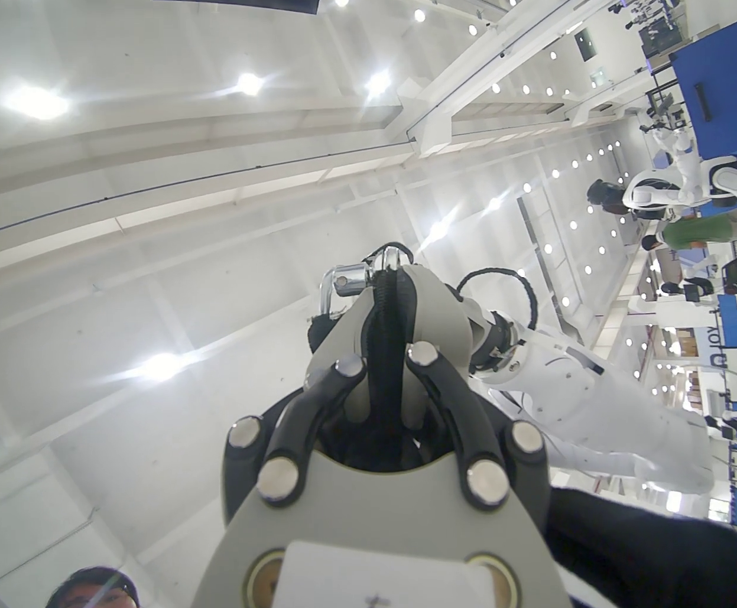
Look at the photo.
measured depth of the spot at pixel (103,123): 246.3 cm
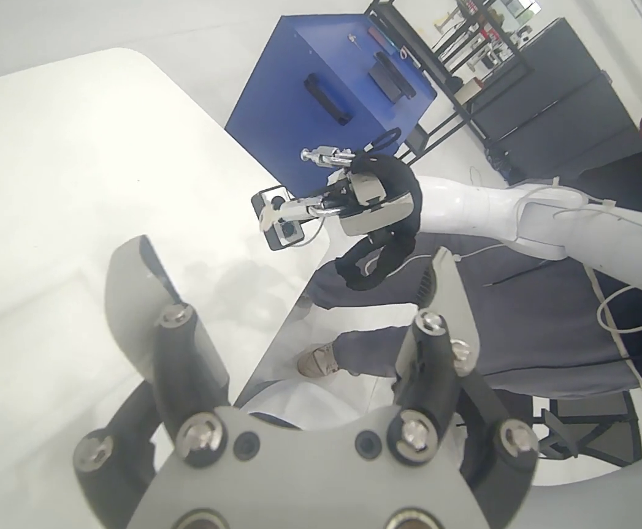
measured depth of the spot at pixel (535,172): 376.6 cm
